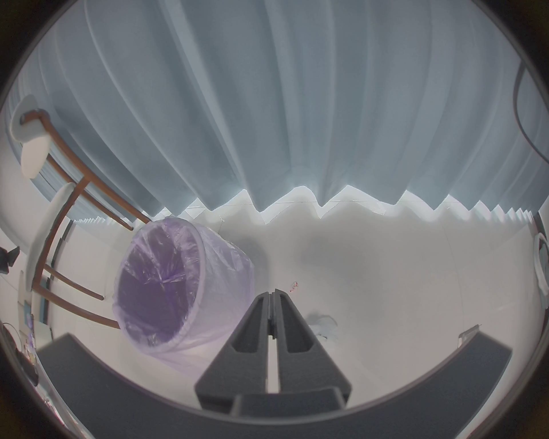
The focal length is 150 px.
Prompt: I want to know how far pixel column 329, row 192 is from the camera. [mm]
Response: 430 millimetres

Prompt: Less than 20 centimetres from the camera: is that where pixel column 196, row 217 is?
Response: No

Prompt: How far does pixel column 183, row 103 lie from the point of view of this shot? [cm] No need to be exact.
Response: 26 centimetres

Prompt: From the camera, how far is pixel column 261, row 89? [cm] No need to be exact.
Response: 24 centimetres

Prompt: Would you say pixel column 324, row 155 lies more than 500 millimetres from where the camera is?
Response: No

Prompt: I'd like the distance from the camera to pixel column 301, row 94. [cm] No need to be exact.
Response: 25 centimetres

